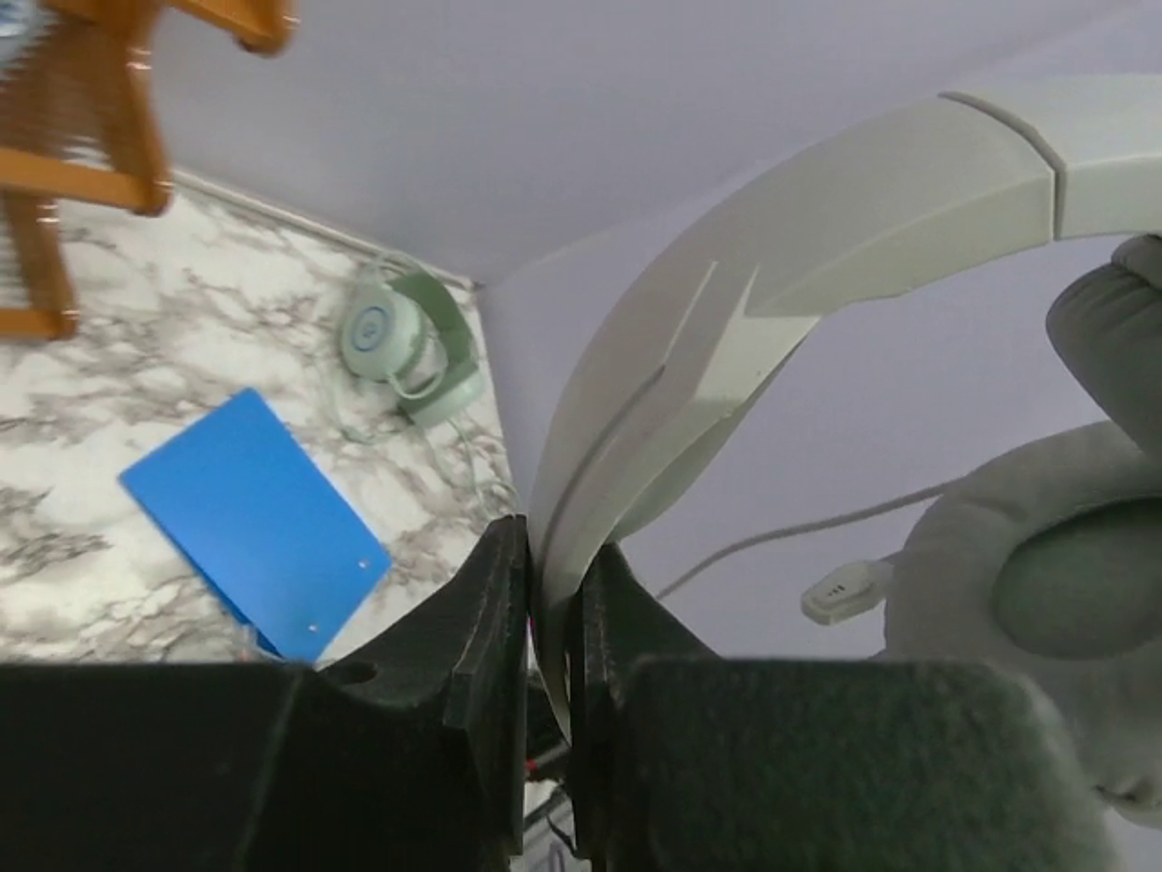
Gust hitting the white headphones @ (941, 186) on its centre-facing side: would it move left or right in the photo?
right
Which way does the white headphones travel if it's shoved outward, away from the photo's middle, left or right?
right
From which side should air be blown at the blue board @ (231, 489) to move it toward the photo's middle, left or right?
left
